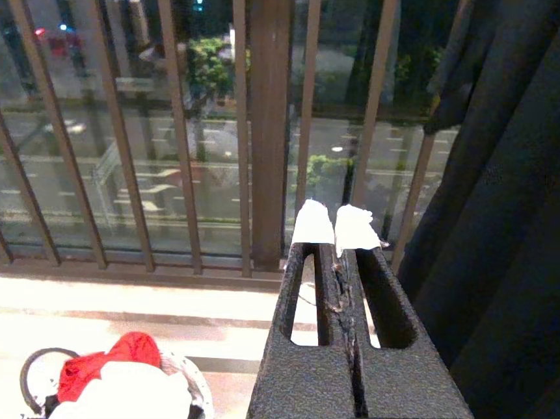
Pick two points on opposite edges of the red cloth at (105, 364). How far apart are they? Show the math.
Physical size ≈ 20.8 cm
Edge pixels: (58, 384), (155, 345)
Apparent size = √((155 − 58)² + (384 − 345)²) = 105 px
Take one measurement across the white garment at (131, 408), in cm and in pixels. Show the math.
Physical size ≈ 24.1 cm
Edge pixels: (55, 408), (188, 408)
Apparent size = 188 − 55 = 133 px
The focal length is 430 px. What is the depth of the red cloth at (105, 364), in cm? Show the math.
Distance = focal length × physical size ÷ apparent size = 430 × 20.8 ÷ 105 = 85.2 cm
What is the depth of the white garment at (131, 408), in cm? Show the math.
Distance = focal length × physical size ÷ apparent size = 430 × 24.1 ÷ 133 = 77.9 cm
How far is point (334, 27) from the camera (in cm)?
73.1
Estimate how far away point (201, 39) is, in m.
0.762
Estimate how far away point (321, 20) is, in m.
0.724
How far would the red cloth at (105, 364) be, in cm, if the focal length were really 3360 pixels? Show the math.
Distance = focal length × physical size ÷ apparent size = 3360 × 20.8 ÷ 105 = 665.6 cm
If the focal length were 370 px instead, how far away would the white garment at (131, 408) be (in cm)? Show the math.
Distance = focal length × physical size ÷ apparent size = 370 × 24.1 ÷ 133 = 67.0 cm
